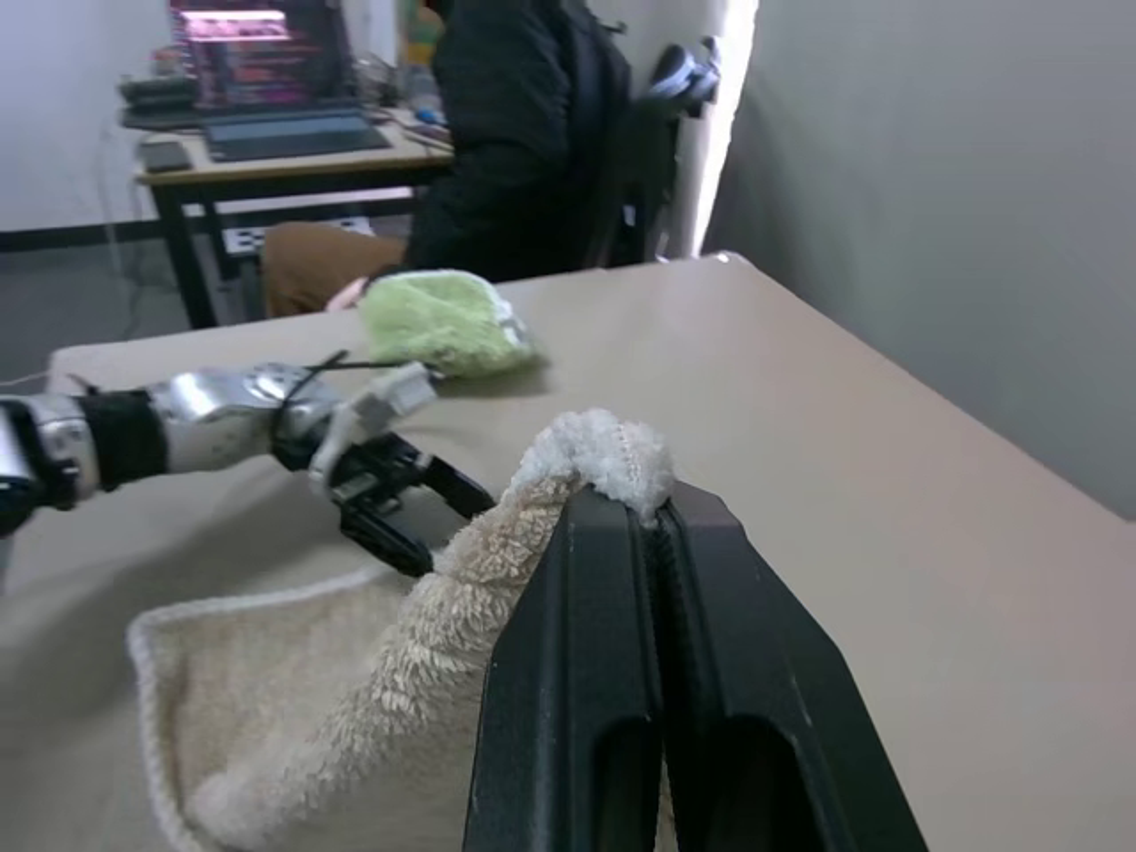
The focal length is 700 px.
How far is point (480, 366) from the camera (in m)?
0.621
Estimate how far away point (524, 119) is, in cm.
89.9
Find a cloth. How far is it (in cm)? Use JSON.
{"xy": [529, 71], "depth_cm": 89.0}
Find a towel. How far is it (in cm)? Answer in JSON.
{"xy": [448, 320], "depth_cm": 61.1}
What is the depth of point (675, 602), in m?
0.072
